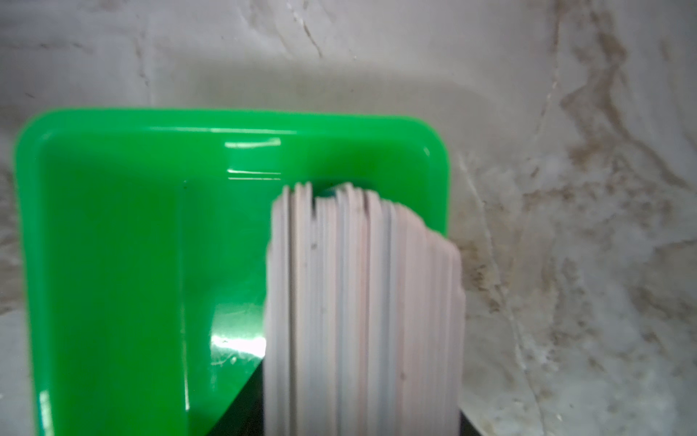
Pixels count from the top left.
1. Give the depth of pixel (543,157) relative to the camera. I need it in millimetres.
97
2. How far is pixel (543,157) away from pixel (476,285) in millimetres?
54
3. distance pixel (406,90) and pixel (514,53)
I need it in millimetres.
44
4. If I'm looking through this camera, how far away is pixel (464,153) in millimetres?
96
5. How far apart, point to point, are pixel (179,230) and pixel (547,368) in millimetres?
159
